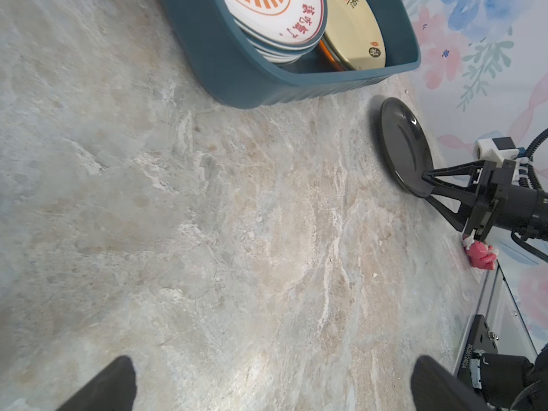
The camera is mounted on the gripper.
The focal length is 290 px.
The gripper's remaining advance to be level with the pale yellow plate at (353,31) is 40.5 cm.
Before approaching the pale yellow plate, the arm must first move 10.8 cm to the right and 10.8 cm up.
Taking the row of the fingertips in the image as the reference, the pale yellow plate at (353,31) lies above it.
